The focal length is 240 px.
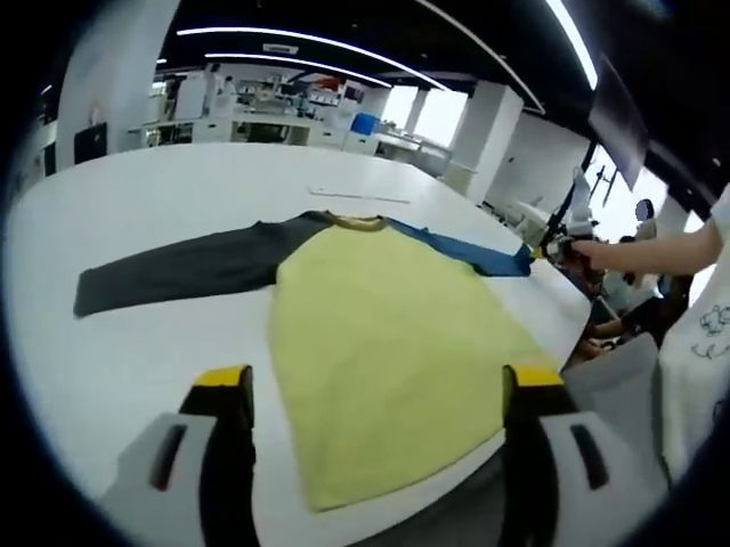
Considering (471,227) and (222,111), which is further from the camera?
(222,111)

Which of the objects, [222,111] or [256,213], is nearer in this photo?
[256,213]

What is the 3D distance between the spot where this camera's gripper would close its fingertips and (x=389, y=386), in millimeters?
106

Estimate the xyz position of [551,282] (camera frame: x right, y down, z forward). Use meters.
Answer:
(0.514, 0.044, 0.569)

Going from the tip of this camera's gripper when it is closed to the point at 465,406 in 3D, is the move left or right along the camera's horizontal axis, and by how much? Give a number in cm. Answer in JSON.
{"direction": "right", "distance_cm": 9.6}

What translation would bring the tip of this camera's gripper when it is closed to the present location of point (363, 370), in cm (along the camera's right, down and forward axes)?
(-1.0, 4.9, 9.0)

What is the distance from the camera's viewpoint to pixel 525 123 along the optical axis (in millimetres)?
3921

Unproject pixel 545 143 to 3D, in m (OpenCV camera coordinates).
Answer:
(3.601, -2.633, 3.656)

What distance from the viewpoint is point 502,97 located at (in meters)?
3.232

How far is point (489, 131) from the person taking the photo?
365.8 centimetres

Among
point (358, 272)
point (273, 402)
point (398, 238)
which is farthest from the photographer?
point (398, 238)

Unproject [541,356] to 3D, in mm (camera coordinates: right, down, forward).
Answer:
(258, 140, 292)

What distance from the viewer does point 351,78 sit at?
533.6 cm

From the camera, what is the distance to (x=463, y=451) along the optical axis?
16.4 cm

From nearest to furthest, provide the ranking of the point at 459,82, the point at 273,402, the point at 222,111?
the point at 273,402, the point at 222,111, the point at 459,82

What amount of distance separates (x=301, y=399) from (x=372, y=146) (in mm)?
2731

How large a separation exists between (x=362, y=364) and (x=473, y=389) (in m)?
0.130

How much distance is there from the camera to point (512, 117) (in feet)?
11.754

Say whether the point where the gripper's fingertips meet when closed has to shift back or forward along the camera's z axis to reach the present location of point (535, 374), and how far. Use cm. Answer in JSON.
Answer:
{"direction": "back", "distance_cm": 3.7}

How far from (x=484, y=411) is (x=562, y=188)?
5245 millimetres

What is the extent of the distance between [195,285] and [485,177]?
5.083 m

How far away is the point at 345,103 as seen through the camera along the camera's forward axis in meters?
2.175

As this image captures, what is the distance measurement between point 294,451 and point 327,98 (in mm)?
6887

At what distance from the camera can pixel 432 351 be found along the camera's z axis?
0.257 metres

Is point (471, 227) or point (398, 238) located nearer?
point (398, 238)

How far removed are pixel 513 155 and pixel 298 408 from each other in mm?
5828

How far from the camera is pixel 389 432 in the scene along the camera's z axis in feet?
0.557
